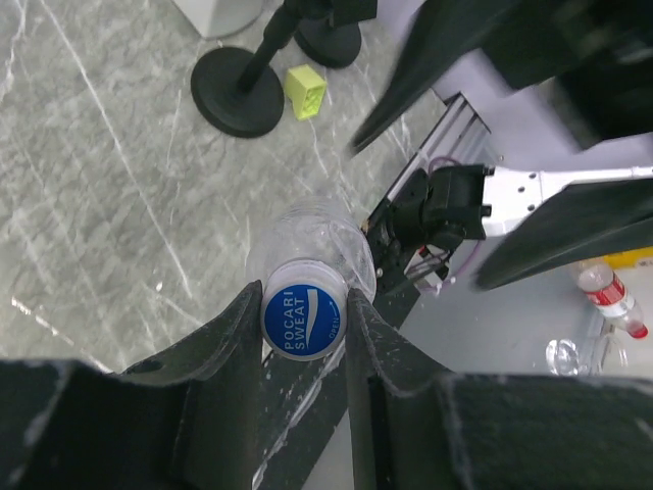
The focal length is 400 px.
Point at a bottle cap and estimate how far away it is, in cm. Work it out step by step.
Location: (304, 295)
Edge pixels: (262, 308), (345, 312)
Size in pixels = sqrt((345 - 262)^2 + (312 - 308)^2) = 83 px
Real size ≈ 2.6 cm
Distance = focal length * real size / size in pixels = 400 * 2.6 / 83 = 12.5 cm
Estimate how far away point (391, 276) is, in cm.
52.2
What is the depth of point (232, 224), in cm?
43.7
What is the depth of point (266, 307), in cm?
12.6
